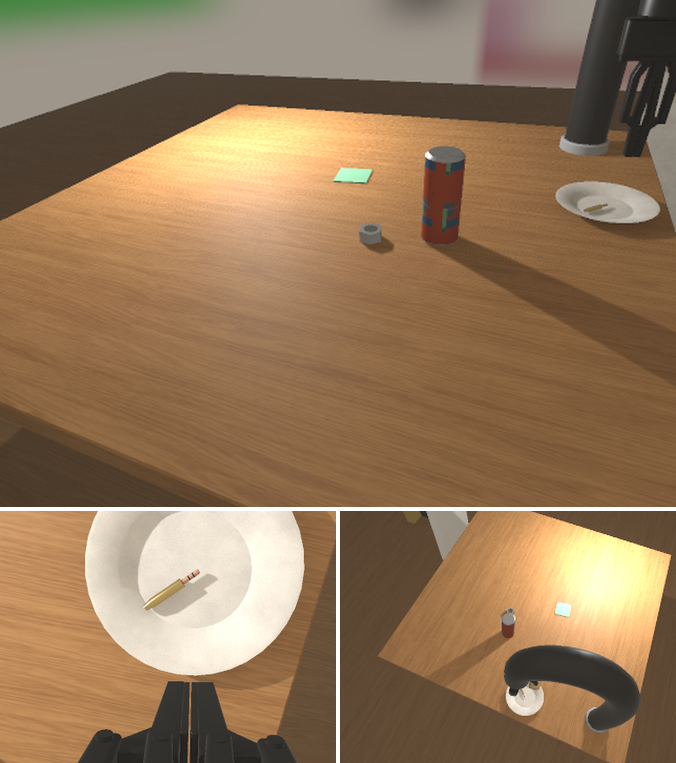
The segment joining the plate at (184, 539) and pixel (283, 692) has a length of 0.14 m.
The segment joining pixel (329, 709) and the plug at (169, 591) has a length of 1.11 m.
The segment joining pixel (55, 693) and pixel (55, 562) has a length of 0.10 m.
